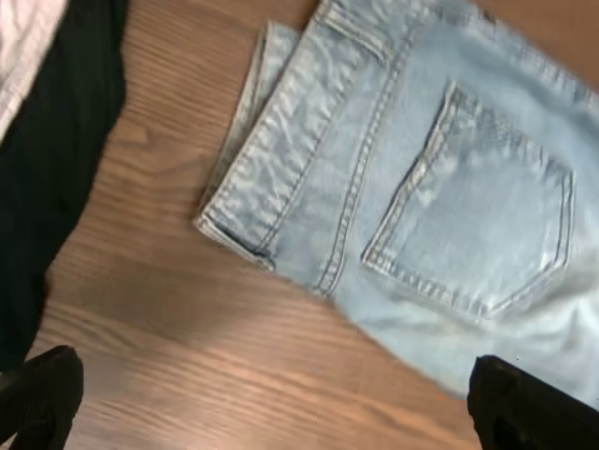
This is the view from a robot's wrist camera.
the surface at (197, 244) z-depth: 26.9 cm
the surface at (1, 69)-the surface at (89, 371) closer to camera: the surface at (1, 69)
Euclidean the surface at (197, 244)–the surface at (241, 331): 6.8 cm
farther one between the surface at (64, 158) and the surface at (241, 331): the surface at (241, 331)
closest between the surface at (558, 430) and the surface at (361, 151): the surface at (558, 430)
